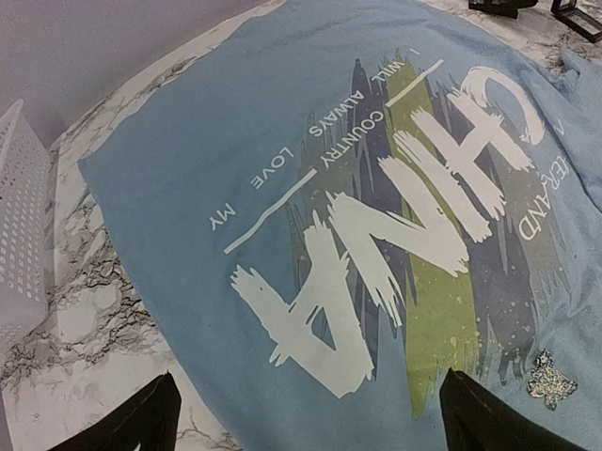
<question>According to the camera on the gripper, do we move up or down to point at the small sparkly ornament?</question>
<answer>down</answer>
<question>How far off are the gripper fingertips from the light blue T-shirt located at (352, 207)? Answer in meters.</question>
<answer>0.159</answer>
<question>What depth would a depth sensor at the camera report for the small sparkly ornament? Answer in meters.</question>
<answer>0.146</answer>
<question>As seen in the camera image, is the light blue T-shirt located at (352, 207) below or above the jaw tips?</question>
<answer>above</answer>
